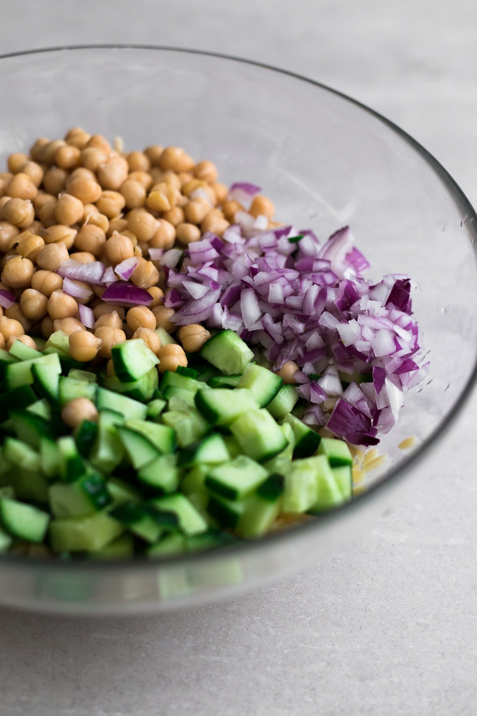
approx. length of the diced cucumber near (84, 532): 2.1 centimetres
